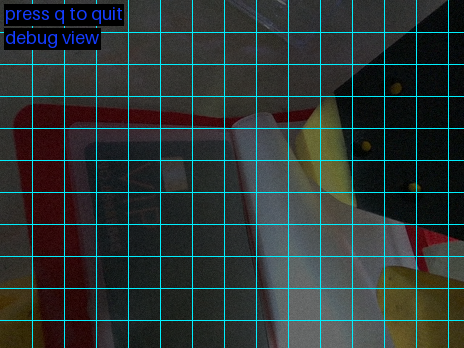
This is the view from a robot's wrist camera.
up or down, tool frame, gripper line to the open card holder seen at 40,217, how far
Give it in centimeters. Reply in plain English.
That's 2.4 centimeters up, gripper frame.

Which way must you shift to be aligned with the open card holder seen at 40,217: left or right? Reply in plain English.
For the open card holder seen at 40,217, it's left.

